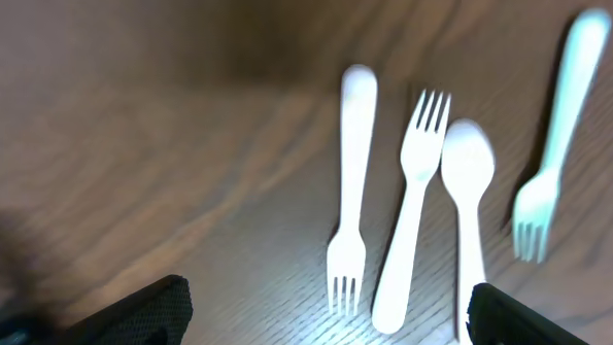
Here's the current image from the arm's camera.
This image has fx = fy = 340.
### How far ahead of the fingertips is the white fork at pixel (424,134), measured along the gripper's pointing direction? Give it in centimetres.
14.3 centimetres

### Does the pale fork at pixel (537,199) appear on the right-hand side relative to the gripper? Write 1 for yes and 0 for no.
1

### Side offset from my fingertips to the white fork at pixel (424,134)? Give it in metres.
Right by 0.064 metres

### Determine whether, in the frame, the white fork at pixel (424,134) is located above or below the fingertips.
Above

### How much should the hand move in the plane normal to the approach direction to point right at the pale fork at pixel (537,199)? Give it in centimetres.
Right by 13.8 centimetres and down by 2.9 centimetres

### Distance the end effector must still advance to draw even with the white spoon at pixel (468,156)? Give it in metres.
0.137 metres

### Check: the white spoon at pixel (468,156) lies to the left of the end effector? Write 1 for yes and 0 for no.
0

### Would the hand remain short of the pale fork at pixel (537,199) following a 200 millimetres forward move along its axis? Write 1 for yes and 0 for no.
0

